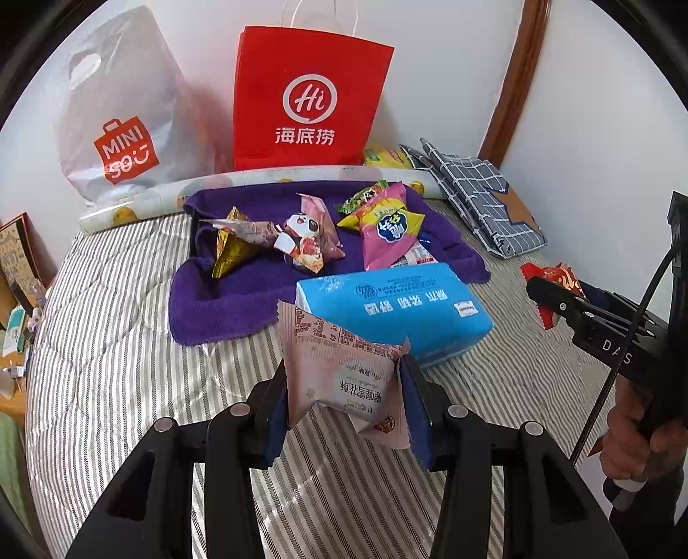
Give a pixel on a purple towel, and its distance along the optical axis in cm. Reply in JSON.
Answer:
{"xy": [241, 301], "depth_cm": 19.7}

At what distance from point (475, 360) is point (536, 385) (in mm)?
94

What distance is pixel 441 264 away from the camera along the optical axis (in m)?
0.251

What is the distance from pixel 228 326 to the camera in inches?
7.87

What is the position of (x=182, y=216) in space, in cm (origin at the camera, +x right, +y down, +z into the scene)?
(-24.1, -11.0, 31.5)

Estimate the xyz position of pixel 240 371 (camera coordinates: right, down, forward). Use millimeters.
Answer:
(-88, 64, 195)

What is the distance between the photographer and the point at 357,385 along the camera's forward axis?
0.101 meters

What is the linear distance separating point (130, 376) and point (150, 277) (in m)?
0.119

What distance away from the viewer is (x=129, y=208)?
25.5 cm

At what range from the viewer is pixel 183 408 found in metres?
0.160

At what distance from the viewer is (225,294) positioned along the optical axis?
23.6 cm

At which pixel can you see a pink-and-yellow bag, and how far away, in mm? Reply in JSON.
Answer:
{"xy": [387, 227], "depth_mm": 287}

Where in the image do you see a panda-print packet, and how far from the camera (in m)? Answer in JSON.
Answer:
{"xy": [300, 240], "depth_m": 0.230}

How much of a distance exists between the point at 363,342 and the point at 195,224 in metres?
0.251

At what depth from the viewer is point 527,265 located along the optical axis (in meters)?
0.174

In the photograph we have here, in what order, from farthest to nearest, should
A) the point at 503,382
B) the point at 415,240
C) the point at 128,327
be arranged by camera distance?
the point at 415,240
the point at 503,382
the point at 128,327

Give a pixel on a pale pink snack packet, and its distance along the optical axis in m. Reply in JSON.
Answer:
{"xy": [339, 369], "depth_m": 0.101}

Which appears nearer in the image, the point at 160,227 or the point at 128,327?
the point at 128,327

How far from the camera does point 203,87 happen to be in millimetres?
307

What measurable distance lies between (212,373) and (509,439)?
205mm
